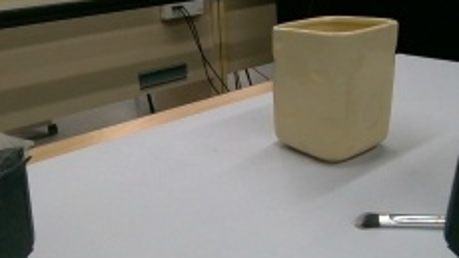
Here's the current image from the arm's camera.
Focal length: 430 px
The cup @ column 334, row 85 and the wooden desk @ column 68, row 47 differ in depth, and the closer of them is the cup.
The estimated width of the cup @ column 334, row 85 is 9.7cm.
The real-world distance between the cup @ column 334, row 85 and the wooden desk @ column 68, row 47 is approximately 126.2cm.
